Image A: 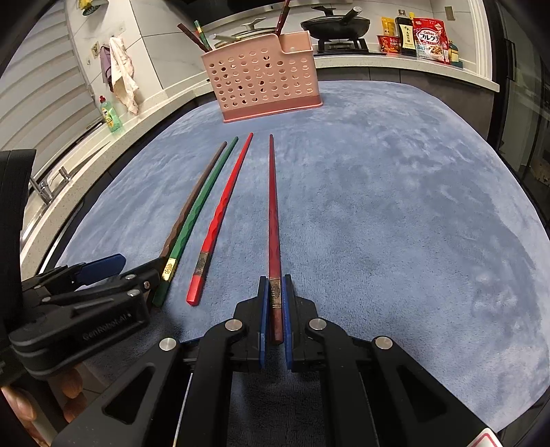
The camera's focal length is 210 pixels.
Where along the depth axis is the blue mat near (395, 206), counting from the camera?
approx. 14.6 centimeters
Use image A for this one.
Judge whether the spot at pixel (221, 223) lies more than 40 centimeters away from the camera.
nope
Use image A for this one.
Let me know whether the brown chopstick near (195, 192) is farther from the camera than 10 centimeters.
yep
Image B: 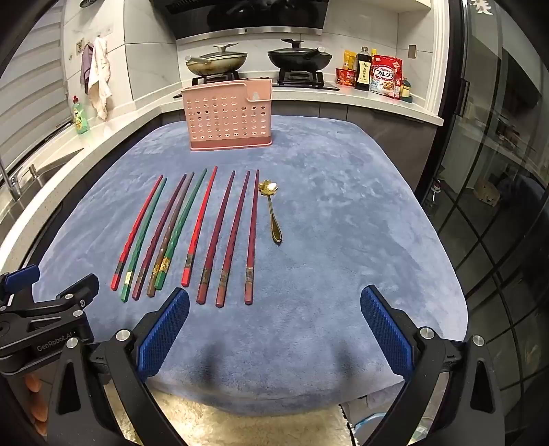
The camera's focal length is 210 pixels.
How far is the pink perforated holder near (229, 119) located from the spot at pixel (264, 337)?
approx. 39.5 centimeters
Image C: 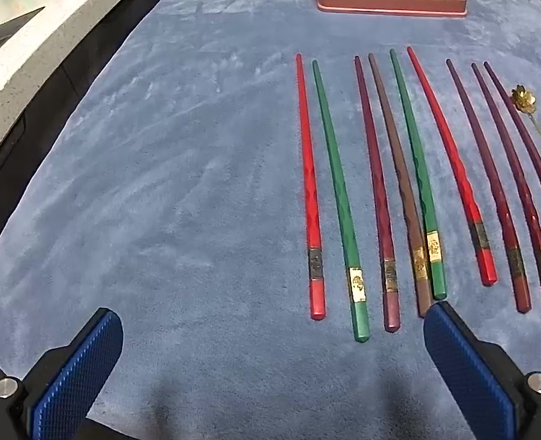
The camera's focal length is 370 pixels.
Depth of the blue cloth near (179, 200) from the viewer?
approx. 24.1 centimeters
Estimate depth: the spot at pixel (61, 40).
approx. 35.5 centimeters
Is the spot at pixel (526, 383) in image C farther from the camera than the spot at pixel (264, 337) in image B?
nope
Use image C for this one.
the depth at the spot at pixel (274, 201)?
approx. 23.1 centimeters
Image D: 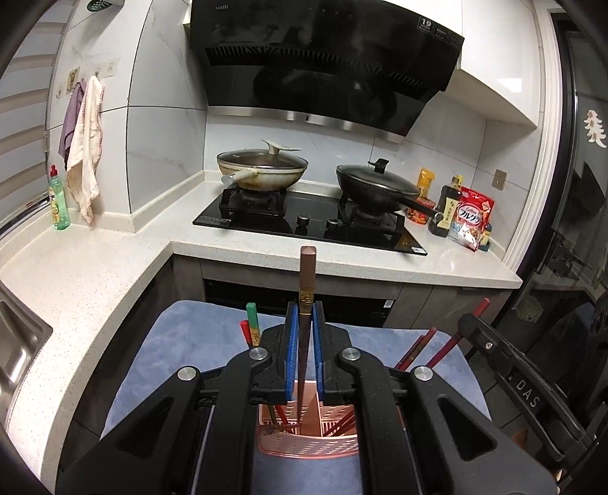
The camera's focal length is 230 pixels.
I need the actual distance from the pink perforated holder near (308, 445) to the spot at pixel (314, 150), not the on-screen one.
approx. 105.7 centimeters
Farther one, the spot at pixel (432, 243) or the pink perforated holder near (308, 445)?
the spot at pixel (432, 243)
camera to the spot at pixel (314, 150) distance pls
approx. 101.1 centimeters
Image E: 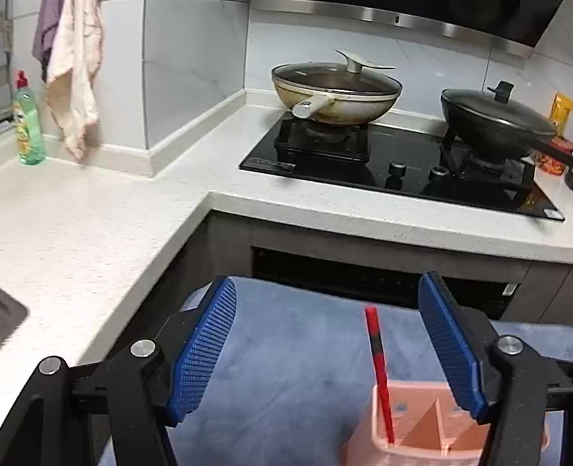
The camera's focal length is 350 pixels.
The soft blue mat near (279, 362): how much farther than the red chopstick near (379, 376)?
approx. 18.4 centimeters
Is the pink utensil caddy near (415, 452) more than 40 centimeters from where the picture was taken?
nope
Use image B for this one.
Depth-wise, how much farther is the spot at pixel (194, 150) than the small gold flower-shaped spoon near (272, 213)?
approx. 14.6 centimeters
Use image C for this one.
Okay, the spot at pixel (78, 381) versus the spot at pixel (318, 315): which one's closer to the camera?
the spot at pixel (78, 381)
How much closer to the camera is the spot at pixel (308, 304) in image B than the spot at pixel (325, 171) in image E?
53.6 centimeters
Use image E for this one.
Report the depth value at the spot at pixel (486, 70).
approx. 88.7 centimeters
